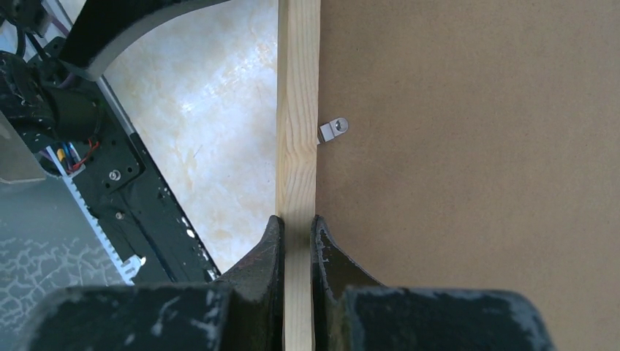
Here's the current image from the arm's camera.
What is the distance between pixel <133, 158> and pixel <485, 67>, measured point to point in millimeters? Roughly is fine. ~389 millimetres
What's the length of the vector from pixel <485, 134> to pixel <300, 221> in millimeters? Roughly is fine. Close to 127 millimetres.
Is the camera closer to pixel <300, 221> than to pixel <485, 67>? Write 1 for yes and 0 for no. 1
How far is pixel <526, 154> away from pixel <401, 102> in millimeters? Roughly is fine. Approximately 86 millimetres.
